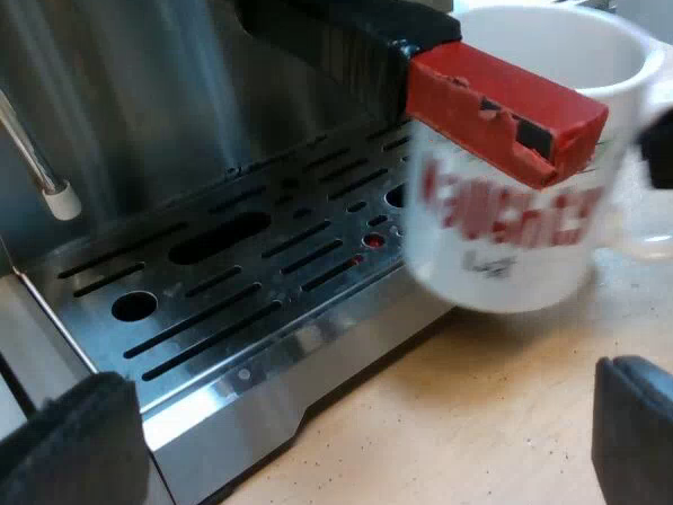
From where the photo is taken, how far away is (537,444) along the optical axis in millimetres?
311

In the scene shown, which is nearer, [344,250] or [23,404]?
[23,404]

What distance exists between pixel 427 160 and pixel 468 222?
0.029 m

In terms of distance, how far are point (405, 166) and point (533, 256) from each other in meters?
0.141

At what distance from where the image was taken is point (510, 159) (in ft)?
0.510

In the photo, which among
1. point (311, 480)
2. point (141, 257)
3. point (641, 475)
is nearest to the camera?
point (641, 475)

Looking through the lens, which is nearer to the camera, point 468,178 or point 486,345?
point 468,178

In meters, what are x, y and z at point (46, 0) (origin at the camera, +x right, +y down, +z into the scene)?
(-0.114, -0.099, 0.276)

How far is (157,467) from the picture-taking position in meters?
0.254

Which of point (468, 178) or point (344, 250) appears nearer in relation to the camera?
point (468, 178)

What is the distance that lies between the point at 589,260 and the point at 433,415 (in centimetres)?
10.2

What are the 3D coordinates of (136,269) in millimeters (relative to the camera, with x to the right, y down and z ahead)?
(-94, 8, 327)

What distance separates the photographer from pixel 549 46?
0.935ft

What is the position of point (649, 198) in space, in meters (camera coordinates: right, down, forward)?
(0.210, -0.036, 0.458)

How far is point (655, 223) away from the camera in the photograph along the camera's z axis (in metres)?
0.436

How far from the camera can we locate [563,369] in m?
0.345

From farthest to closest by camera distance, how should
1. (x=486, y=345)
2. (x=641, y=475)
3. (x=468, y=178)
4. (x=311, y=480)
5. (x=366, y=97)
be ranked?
1. (x=486, y=345)
2. (x=311, y=480)
3. (x=468, y=178)
4. (x=366, y=97)
5. (x=641, y=475)

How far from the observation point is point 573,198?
0.812ft

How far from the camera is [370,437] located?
0.315 meters

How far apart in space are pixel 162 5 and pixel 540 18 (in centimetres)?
16.3

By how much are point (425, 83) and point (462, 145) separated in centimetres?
1.8

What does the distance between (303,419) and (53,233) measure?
5.77 inches

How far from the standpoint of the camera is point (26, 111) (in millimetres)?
290
